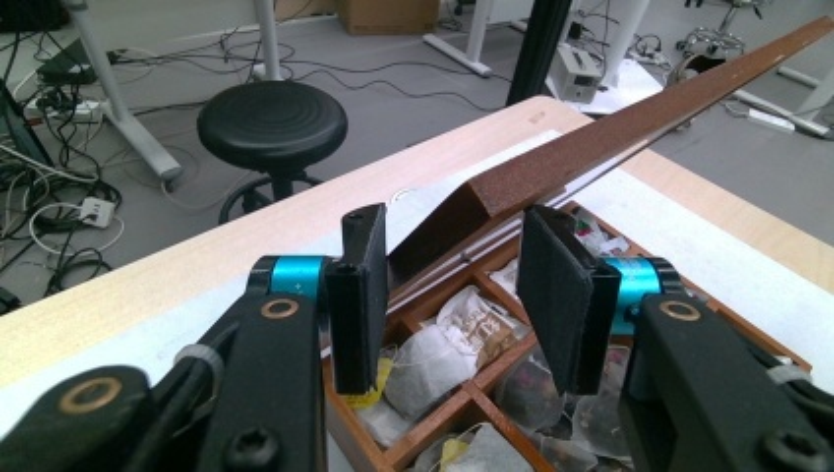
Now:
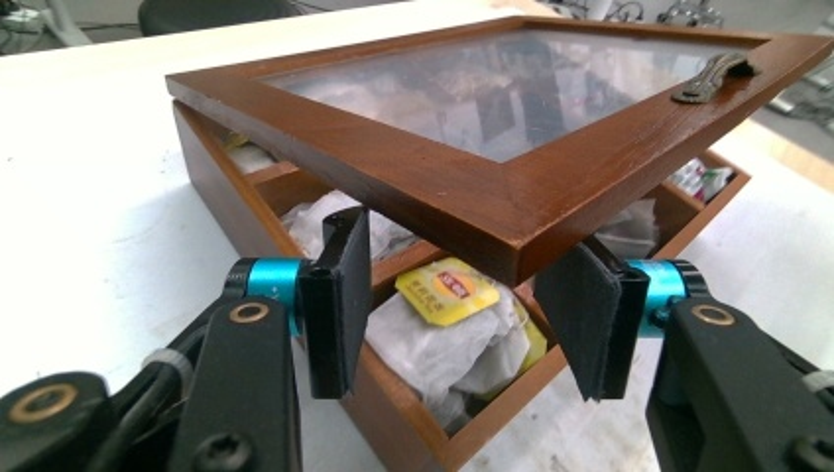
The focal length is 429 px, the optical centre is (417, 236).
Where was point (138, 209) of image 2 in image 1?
hidden
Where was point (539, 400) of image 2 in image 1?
out of view
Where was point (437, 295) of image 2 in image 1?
out of view
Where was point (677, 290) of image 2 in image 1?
on the gripper
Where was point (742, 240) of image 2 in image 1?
hidden
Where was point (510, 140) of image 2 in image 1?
out of view
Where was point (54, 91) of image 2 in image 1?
[182, 310]
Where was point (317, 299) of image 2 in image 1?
on the gripper
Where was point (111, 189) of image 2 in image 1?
hidden
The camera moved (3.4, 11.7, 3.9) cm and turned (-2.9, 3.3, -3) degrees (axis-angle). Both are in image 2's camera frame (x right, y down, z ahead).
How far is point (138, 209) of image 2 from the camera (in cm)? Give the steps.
Match in image 1: hidden, so can't triangulate
Depth by eye ≈ 21.2 cm
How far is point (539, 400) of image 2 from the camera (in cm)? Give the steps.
Match in image 1: out of view, so can't triangulate
Depth by eye ≈ 18.8 cm
